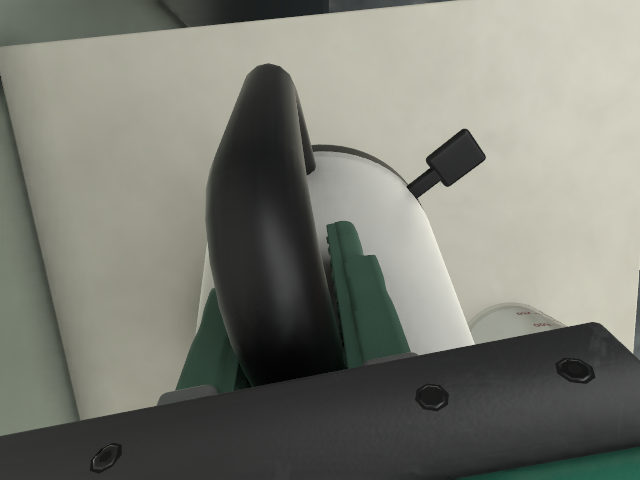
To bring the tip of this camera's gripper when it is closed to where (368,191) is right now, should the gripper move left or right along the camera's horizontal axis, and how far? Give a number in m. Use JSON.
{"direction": "right", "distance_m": 0.034}

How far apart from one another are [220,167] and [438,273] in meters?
0.126

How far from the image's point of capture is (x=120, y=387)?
1.375 ft

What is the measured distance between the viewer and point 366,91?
0.355 metres

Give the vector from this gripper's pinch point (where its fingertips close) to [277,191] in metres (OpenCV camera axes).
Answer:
(-0.001, -0.015, -0.074)

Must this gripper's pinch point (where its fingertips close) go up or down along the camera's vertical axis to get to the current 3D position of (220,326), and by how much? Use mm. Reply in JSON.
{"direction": "down", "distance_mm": 18}

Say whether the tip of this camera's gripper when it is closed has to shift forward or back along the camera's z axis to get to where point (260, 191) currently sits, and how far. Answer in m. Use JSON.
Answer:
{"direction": "back", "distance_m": 0.075}

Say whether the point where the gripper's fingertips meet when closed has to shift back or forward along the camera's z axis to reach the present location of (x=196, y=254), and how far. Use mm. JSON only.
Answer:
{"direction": "forward", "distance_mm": 236}

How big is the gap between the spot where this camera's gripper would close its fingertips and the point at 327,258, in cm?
1.2

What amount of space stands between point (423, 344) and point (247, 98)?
98 mm

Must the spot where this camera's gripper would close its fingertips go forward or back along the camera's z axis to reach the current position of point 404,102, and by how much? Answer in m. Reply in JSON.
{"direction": "forward", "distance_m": 0.204}

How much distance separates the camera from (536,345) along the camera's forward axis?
0.061m

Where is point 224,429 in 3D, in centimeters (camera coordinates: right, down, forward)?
(-1.5, 2.9, 5.9)

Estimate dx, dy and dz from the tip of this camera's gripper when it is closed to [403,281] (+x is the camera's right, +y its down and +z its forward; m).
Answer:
(0.041, 0.011, 0.001)

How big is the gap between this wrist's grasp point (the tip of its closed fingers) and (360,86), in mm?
254

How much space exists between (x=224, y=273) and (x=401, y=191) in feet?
0.554

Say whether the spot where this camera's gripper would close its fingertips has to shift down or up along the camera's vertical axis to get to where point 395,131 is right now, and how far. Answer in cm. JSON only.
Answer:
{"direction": "up", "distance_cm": 10.7}

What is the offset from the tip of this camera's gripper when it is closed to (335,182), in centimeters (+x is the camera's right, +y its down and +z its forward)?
(1.6, -3.6, 5.2)

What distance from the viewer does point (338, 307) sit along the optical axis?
0.333 feet

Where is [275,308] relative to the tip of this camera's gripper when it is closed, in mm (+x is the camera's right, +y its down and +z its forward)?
(-1, 8, -79)
